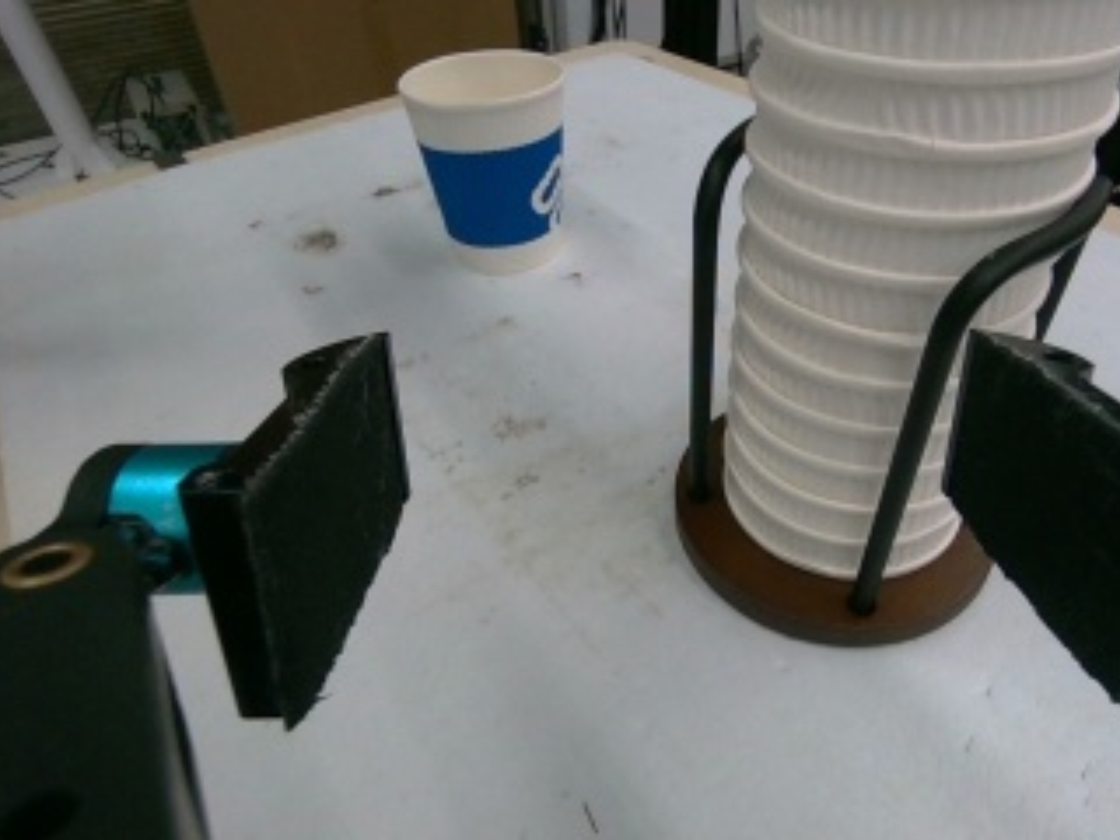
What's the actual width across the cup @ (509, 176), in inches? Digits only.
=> 2.6
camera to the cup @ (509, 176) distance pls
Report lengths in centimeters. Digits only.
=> 35.9
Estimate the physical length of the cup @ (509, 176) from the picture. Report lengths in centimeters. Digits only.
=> 11.0
